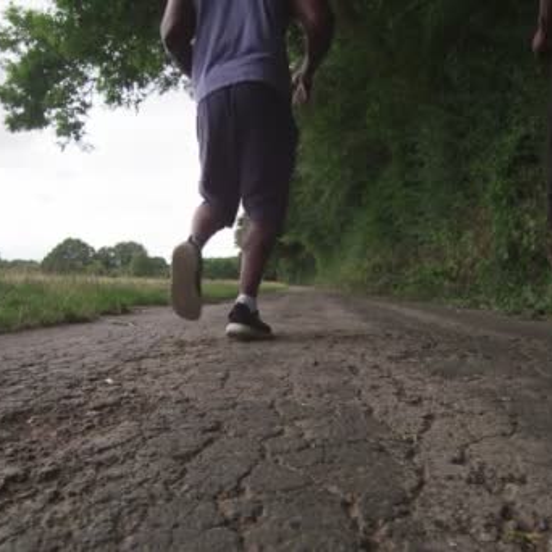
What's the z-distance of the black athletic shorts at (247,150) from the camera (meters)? 1.868 m
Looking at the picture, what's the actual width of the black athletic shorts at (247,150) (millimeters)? 348 mm
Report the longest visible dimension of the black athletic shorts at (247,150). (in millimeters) 502 mm
